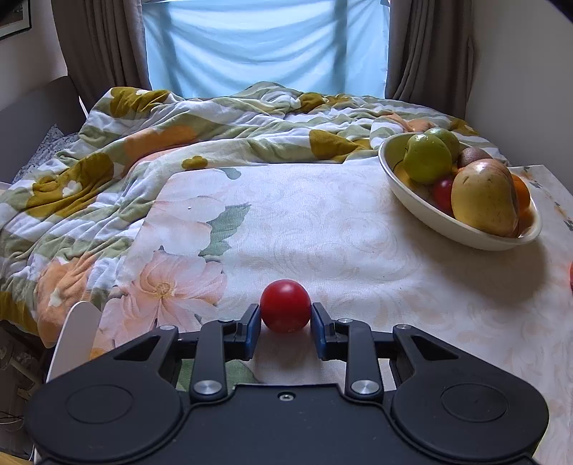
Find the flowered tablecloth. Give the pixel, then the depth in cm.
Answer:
[322,232], 21.2 cm

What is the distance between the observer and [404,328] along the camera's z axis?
0.309 ft

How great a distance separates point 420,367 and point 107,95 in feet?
3.720

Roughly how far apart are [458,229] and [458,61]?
136.6 centimetres

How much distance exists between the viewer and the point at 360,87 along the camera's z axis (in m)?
1.230

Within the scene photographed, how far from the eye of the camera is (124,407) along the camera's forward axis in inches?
1.82

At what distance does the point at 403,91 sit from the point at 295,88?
1.850 feet

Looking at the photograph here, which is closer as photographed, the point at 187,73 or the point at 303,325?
the point at 303,325

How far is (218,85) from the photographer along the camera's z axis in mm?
1189

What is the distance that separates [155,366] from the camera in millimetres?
66

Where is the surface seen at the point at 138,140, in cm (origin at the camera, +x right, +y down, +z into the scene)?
(-43.2, -32.0, 64.2)

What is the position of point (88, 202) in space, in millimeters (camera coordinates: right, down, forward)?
(-550, -131, 583)

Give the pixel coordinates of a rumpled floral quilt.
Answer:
[179, 143]

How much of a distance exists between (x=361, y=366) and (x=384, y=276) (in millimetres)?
120

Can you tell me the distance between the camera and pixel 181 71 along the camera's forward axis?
43.65 inches

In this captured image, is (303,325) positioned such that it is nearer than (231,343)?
No

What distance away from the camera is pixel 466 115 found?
3.341 ft

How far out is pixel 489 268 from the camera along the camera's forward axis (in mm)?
179

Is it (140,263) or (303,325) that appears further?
(140,263)
